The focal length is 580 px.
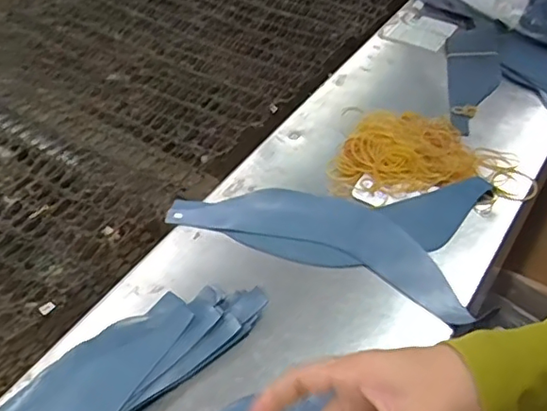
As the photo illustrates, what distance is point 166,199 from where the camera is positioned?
23.40 inches

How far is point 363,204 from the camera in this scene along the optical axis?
1.800ft

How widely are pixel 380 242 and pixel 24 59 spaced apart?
0.537 metres

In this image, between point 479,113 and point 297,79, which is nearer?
point 479,113

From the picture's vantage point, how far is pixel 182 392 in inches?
16.94

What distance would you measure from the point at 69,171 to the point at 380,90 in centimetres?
35.8

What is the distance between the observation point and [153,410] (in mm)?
421

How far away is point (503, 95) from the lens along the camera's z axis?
0.655 metres

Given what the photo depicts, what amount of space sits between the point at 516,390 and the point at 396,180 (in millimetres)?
312

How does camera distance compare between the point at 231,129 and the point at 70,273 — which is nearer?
the point at 70,273

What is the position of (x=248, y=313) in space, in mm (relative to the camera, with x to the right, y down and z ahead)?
(-19, 86, 456)

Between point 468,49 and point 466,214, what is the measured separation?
0.276 m

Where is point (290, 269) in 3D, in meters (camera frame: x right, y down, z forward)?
(0.016, 0.056, 0.500)

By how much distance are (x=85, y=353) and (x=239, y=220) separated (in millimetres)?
177

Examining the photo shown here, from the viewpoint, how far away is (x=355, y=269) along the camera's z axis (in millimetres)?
494

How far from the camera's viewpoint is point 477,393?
0.862ft

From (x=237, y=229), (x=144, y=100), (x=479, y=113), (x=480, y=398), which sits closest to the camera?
(x=480, y=398)

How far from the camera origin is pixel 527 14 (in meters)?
0.673

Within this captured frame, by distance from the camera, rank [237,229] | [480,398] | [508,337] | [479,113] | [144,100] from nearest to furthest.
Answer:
[480,398], [508,337], [237,229], [479,113], [144,100]

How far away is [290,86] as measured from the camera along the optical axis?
2.380 feet

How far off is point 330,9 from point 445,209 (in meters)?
0.439

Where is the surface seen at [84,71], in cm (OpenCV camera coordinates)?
(-23.5, -16.7, 76.5)
